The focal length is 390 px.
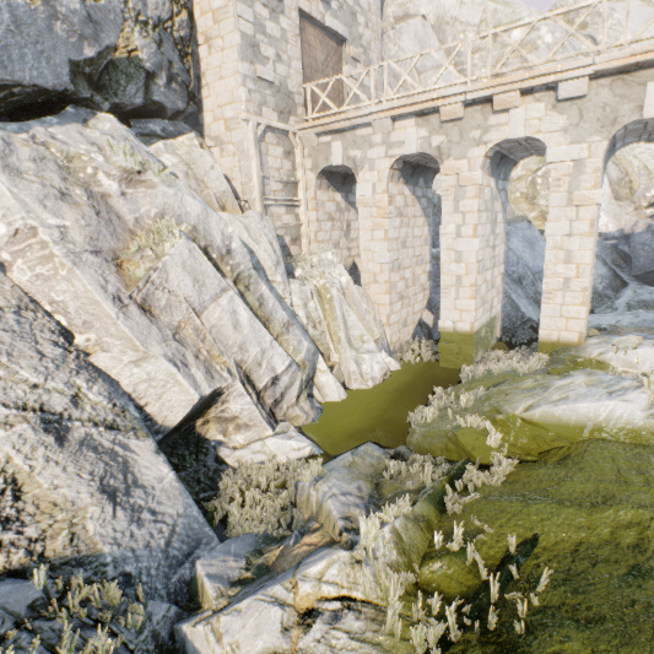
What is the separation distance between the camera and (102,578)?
538 cm

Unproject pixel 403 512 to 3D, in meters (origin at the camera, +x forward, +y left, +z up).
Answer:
(5.45, -1.08, -2.61)

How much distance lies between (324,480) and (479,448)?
281cm

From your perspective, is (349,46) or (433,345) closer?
(433,345)

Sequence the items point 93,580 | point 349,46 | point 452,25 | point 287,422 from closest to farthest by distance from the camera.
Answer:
point 93,580 < point 287,422 < point 349,46 < point 452,25

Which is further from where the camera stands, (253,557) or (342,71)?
(342,71)

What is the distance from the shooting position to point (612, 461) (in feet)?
18.6

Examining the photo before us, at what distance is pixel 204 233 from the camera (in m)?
9.48

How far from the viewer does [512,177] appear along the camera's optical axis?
23115 millimetres

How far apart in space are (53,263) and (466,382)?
9.60m

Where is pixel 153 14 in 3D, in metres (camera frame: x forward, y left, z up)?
(11.19, 4.71, 8.59)

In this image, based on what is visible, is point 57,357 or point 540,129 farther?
point 540,129

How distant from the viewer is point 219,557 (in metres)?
5.90

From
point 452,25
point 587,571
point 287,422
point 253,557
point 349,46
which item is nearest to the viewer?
point 587,571

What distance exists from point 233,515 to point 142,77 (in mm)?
11190

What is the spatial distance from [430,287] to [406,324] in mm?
2645

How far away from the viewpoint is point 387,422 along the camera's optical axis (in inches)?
394

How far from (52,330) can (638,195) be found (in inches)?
1099

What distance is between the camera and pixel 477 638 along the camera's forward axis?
397 cm

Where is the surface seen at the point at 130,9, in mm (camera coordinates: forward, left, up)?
(10367, 4934, 8047)

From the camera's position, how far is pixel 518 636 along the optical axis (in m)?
3.81

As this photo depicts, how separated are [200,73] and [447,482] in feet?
46.6

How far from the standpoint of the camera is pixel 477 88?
10.4 m
